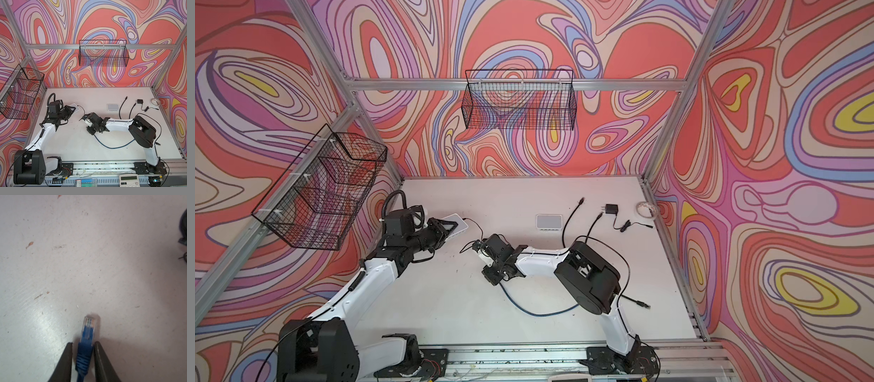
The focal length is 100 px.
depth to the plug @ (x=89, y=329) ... 3.7 inches
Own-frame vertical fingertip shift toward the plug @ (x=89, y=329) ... Up
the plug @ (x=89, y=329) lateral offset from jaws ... Right by 0.3 inches
